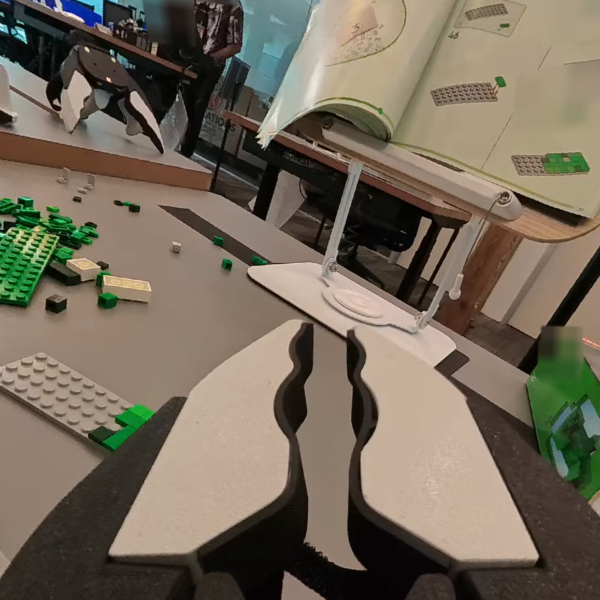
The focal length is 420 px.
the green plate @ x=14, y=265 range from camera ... 30.6 centimetres
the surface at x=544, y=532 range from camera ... 5.9 centimetres
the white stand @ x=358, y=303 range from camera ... 47.5 centimetres
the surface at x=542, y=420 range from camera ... 34.6 centimetres
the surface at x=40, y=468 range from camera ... 17.5 centimetres
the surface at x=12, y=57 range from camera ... 409.6 centimetres
